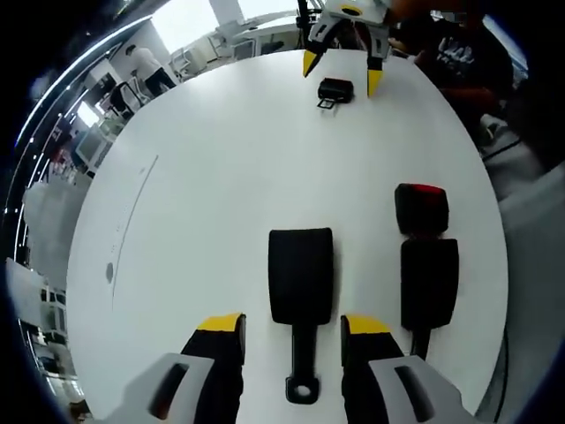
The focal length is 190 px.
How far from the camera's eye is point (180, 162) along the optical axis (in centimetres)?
26.1

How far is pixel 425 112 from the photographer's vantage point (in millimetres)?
215

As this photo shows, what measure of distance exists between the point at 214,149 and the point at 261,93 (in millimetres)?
158

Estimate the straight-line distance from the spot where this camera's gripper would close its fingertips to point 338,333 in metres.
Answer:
0.06

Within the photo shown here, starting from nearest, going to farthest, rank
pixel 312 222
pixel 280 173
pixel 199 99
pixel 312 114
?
pixel 312 222
pixel 280 173
pixel 312 114
pixel 199 99

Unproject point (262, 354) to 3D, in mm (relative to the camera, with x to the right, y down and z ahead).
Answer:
(-27, 123, 145)

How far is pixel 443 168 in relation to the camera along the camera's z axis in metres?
0.18

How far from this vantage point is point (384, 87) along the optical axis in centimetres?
25.2

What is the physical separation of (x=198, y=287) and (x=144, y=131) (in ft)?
1.72

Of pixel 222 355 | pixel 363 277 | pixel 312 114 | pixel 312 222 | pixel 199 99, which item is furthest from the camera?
pixel 199 99

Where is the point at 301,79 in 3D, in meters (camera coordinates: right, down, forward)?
(0.021, -0.296, 0.294)

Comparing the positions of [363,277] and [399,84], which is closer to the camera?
[363,277]

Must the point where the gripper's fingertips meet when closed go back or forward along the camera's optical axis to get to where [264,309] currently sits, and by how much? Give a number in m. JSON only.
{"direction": "forward", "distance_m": 0.046}

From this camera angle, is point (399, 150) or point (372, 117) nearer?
point (399, 150)

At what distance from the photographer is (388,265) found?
0.15m

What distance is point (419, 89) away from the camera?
243mm

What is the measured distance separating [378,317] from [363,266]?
0.05 metres

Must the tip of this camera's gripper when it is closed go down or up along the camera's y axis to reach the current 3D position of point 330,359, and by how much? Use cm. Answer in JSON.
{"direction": "down", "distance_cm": 6.2}

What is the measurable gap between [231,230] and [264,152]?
109mm

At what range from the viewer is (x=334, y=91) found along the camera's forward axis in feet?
0.73

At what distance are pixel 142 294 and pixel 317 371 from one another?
9.65 inches

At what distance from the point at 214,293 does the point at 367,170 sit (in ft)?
0.70

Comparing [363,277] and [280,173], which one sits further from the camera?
[280,173]

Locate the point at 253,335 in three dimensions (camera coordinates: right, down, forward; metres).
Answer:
(-0.035, 0.105, 0.153)

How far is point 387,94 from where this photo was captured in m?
0.24

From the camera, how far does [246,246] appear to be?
0.613 ft

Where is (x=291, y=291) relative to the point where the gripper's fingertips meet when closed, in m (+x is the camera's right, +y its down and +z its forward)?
(-0.003, -0.008, 0.021)
